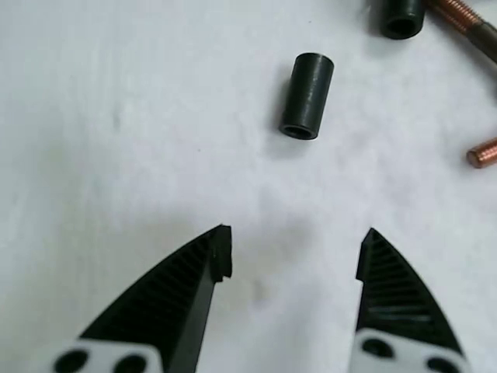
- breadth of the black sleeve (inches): 0.7
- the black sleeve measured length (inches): 1.5
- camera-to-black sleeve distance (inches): 6.1
